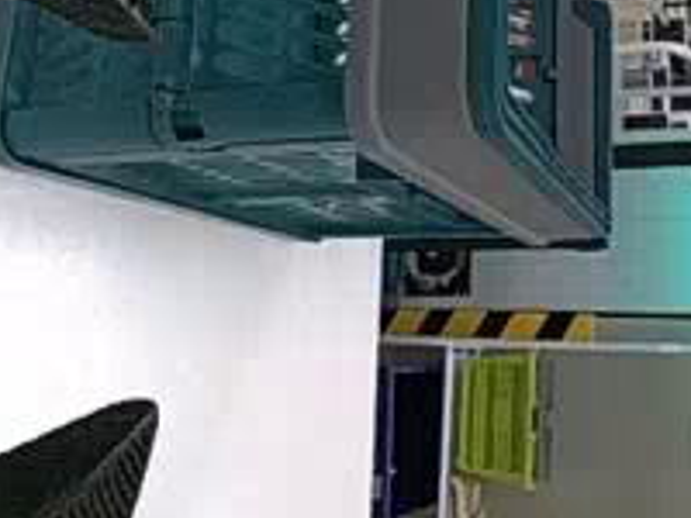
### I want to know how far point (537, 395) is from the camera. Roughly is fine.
1.9 meters.

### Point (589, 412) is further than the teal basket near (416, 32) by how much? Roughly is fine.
1.8 meters.

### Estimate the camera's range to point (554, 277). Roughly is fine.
2.2 meters.

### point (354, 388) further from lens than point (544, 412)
No.

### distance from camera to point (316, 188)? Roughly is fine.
0.4 meters.

